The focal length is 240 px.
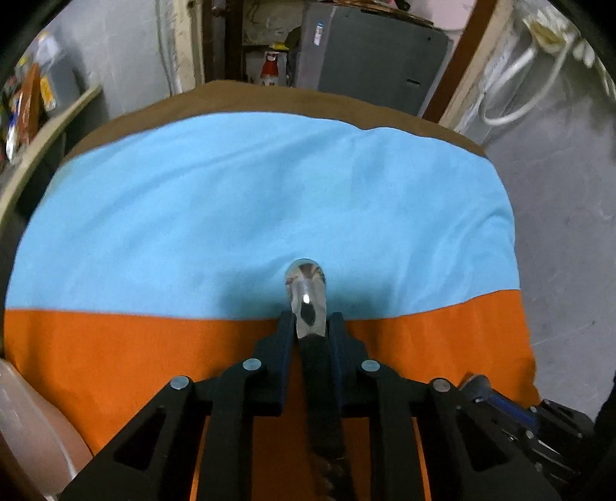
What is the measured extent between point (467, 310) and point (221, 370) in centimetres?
16.6

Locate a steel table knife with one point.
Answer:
(307, 295)

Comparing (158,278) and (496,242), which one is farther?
(496,242)

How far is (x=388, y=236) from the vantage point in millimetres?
148

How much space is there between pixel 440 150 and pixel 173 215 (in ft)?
0.727

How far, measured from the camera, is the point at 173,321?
4.23 inches

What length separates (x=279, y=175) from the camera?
5.68 inches

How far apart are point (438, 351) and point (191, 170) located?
0.198 meters

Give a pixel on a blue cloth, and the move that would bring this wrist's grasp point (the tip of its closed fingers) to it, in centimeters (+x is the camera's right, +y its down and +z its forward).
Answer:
(250, 200), offset (-3.5, -7.0, 0.5)

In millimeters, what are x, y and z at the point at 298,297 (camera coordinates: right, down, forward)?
(-6, 19, 121)

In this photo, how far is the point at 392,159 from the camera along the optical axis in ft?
0.541

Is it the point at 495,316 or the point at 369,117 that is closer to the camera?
the point at 495,316

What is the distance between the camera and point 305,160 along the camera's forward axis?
0.497 ft

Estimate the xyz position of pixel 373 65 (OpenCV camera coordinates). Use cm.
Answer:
(23.9, -72.6, 63.7)

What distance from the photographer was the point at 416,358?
12.3 cm

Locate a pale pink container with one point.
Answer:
[31, 432]

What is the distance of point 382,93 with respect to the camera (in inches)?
29.96

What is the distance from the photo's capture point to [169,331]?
104mm

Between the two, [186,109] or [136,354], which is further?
[186,109]

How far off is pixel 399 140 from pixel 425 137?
4.0 centimetres
